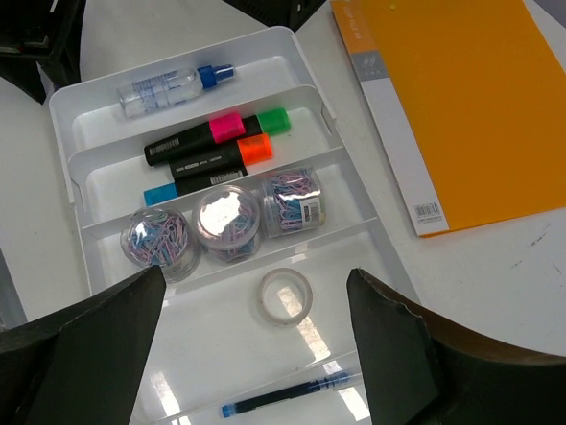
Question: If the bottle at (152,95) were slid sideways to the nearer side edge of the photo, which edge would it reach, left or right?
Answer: left

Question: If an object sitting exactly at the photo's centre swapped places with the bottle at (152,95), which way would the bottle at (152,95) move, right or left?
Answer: right

